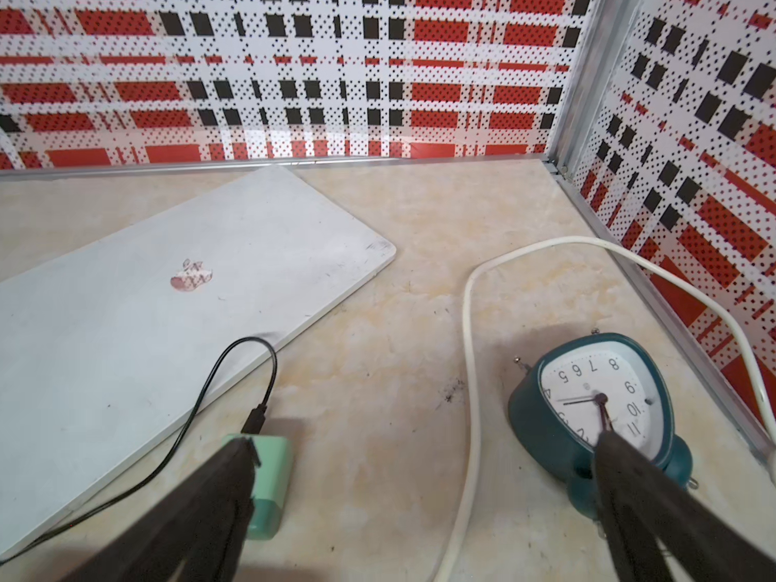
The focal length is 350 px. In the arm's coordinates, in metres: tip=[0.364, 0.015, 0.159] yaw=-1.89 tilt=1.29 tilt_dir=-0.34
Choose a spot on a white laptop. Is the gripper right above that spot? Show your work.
White laptop: at (107, 338)
Where the gripper would land: (407, 571)
Offset right in the picture ≈ -0.229 m
Offset up in the picture ≈ 0.120 m
Picture right, in the arm's axes = (cos(yaw), sin(yaw)) = (cos(-1.89), sin(-1.89)) = (-0.314, -0.949)
Picture up, in the arm's axes = (-sin(yaw), cos(yaw)) = (0.949, -0.314)
Move = offset right · picture right + offset up · picture up = -0.229 · (-0.314, -0.949) + 0.120 · (0.949, -0.314) = (0.186, 0.180) m
New position = tip + move = (0.364, 0.015) + (0.186, 0.180) = (0.550, 0.195) m
Distance to move = √(0.186² + 0.180²) = 0.259 m
Lined up (within 0.02 m)? 0.259 ≥ 0.02, so no
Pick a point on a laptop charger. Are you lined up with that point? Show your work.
Laptop charger: at (276, 483)
Where the gripper would land: (407, 571)
Offset right in the picture ≈ -0.076 m
Offset up in the picture ≈ 0.031 m
Picture right, in the arm's axes = (cos(yaw), sin(yaw)) = (cos(-1.89), sin(-1.89)) = (-0.314, -0.949)
Picture up, in the arm's axes = (-sin(yaw), cos(yaw)) = (0.949, -0.314)
Move = offset right · picture right + offset up · picture up = -0.076 · (-0.314, -0.949) + 0.031 · (0.949, -0.314) = (0.053, 0.062) m
New position = tip + move = (0.364, 0.015) + (0.053, 0.062) = (0.417, 0.077) m
Distance to move = √(0.053² + 0.062²) = 0.082 m
Lined up (within 0.02 m)? 0.082 ≥ 0.02, so no
